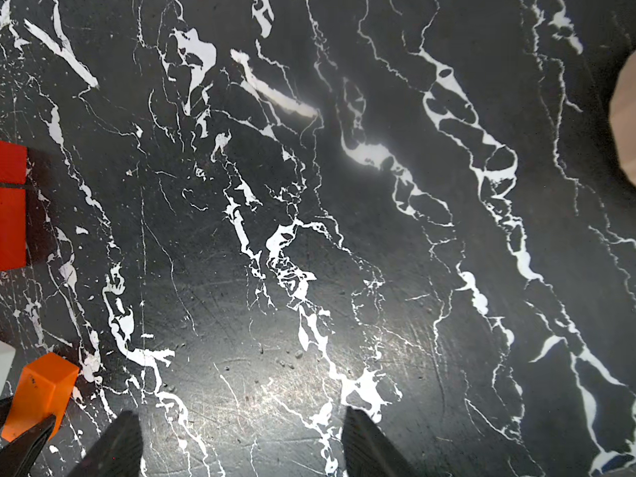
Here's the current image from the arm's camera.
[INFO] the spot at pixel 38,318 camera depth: 0.241 meters
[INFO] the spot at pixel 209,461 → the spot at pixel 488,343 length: 0.214 meters
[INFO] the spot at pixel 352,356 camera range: 0.248 meters
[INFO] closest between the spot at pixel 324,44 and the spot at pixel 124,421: the spot at pixel 124,421
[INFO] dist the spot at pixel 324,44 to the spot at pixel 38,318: 0.296 meters
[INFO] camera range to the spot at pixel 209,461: 0.252 meters
